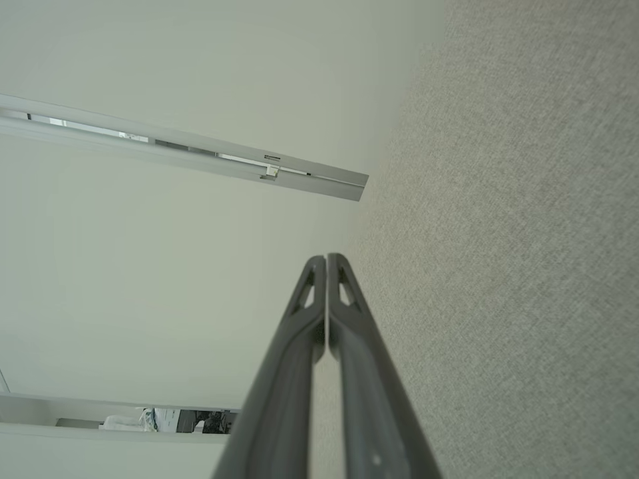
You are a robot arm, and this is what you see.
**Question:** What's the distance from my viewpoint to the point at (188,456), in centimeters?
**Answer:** 98.3cm, roughly.

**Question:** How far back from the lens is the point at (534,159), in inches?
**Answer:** I'd say 6.9in.

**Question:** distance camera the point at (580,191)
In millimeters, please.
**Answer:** 149mm or so.

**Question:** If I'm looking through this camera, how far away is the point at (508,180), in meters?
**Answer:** The point at (508,180) sits about 0.190m away.

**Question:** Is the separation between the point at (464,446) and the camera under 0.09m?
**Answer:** no

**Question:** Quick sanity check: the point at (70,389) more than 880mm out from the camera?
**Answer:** yes

